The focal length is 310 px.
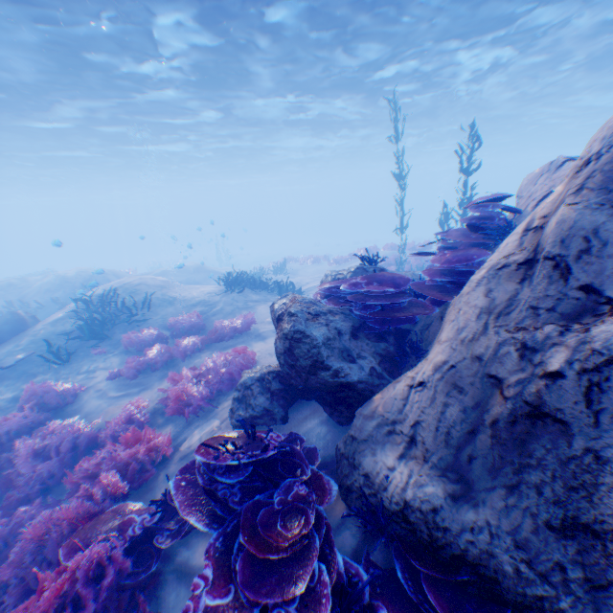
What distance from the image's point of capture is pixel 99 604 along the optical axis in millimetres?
3180

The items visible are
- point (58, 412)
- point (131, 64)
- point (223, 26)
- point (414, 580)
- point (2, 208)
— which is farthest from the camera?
point (2, 208)

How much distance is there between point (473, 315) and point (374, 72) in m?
19.5

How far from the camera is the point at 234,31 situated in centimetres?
1246

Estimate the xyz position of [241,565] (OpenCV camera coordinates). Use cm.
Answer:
(-54, 215, 254)

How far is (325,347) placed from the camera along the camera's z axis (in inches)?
169

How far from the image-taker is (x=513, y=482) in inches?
102

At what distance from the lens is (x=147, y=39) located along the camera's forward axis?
12.5 meters

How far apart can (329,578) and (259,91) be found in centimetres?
2229

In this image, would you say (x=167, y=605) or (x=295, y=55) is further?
(x=295, y=55)

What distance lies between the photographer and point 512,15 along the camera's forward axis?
13.1m

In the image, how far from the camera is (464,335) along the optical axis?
3.23 m

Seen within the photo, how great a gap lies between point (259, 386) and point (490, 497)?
3.55m

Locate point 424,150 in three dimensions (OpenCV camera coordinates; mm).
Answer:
(16885, -22217, 43750)

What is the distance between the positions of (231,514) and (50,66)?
19914mm

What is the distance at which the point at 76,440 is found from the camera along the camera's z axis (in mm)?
6742

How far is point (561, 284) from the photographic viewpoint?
279 centimetres

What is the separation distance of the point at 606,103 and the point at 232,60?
34.4 m

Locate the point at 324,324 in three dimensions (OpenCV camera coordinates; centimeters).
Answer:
(27, 27, 467)

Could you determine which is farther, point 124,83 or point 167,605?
point 124,83

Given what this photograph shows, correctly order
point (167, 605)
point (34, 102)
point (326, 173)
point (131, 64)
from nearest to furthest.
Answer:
point (167, 605) → point (131, 64) → point (34, 102) → point (326, 173)

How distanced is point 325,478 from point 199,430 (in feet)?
10.00

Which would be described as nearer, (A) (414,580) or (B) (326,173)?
(A) (414,580)
